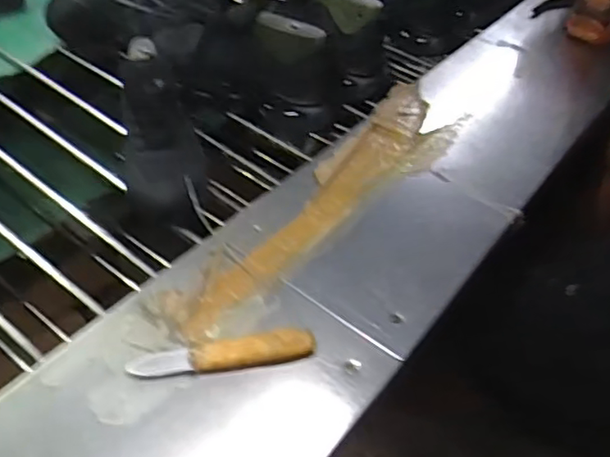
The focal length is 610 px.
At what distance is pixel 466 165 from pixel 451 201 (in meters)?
0.060

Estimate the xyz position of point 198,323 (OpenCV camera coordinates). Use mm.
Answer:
(-100, 88, 571)

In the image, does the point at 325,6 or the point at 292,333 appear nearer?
the point at 292,333

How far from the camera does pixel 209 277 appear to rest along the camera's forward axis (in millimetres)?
608

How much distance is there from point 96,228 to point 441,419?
0.812 m

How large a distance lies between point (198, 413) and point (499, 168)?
17.37 inches

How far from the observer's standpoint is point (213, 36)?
2.696 ft

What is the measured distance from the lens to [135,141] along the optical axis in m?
0.712

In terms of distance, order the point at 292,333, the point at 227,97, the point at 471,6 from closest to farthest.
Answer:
the point at 292,333 → the point at 227,97 → the point at 471,6

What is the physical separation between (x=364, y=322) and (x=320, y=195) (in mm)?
175

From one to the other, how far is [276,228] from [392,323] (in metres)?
0.162

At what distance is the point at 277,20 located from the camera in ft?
2.598

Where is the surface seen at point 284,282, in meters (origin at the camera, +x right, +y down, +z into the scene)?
(-0.021, 0.054, 0.619)

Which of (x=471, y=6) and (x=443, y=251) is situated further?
(x=471, y=6)

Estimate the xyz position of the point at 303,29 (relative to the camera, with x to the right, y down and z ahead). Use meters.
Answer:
(-0.002, -0.258, 0.781)

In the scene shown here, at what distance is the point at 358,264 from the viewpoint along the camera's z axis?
2.149ft

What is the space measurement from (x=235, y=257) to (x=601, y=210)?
0.599 meters

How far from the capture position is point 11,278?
3.364ft

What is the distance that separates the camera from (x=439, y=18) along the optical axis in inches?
39.86

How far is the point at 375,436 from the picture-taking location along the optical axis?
125.7 centimetres

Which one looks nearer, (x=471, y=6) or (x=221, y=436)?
(x=221, y=436)

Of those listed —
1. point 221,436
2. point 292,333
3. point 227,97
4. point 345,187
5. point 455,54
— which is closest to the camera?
point 221,436

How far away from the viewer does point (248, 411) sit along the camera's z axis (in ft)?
1.697
